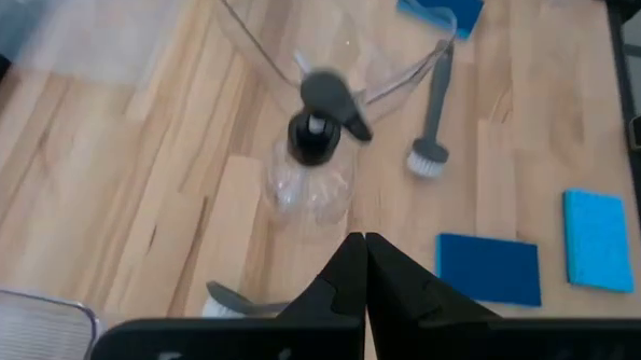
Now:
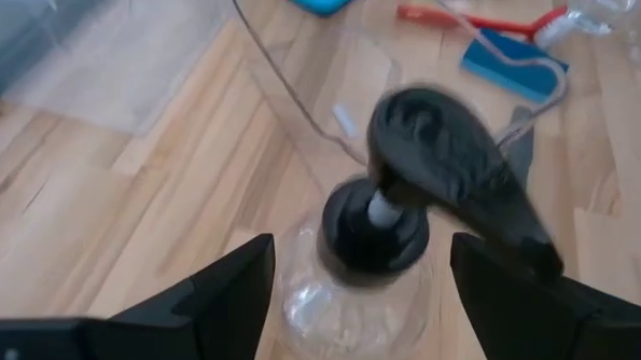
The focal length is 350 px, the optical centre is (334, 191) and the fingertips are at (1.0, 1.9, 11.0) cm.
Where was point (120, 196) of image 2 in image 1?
[136, 137]
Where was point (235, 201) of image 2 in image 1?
[226, 133]
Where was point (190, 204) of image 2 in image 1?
[192, 139]
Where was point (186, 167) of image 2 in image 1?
[184, 110]
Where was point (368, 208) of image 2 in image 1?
[308, 123]
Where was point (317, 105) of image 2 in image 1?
[279, 53]
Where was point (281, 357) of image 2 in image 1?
[274, 235]
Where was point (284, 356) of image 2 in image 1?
[276, 234]
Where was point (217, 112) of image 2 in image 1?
[199, 64]
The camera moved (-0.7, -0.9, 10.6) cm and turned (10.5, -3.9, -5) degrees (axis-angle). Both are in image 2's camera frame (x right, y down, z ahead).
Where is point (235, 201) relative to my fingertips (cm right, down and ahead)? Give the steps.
Same point in image 1: (226, 133)
Lens distortion: small
Without the rotation = (226, 133) rotated by (-10.5, 3.9, 5) degrees = (256, 190)
Disparity in x = 256 − 235 = 21 px
Pixels from centre = 256 − 334 = -78 px
Depth = (focal length × move right − pixels from centre × move ahead) / disparity = (350 × (-0.7) − (-78) × 10.6) / 21 = (-245 − (-826.8)) / 21 = 581.8 / 21 = 27.7 cm
Right of the camera = (x − centre x) × depth / focal length = (235 − 334) × 27.7 / 350 = -7.8 cm
Down from the camera = (y − centre y) × depth / focal length = (201 − 191) × 27.7 / 350 = 0.8 cm
From the fingertips = (right, down, depth) − fingertips = (-7.8, 0.8, 27.7) − (1.0, 1.9, 11.0) = (-8.8, -1.1, 16.7) cm
Would the fingertips close on that exact spot? no
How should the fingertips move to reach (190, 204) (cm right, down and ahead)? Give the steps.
Same point in image 1: (192, 139)
Lens distortion: small
Without the rotation = (192, 139) rotated by (-10.5, 3.9, 5) degrees = (223, 193)
Disparity in x = 223 − 190 = 33 px
Pixels from centre = 223 − 334 = -111 px
Depth = (focal length × move right − pixels from centre × move ahead) / disparity = (350 × (-0.7) − (-111) × 10.6) / 33 = (-245 − (-1176.6)) / 33 = 931.6 / 33 = 28.2 cm
Right of the camera = (x − centre x) × depth / focal length = (190 − 334) × 28.2 / 350 = -11.6 cm
Down from the camera = (y − centre y) × depth / focal length = (204 − 191) × 28.2 / 350 = 1.0 cm
From the fingertips = (right, down, depth) − fingertips = (-11.6, 1.0, 28.2) − (1.0, 1.9, 11.0) = (-12.6, -0.9, 17.2) cm
Would the fingertips close on that exact spot? no
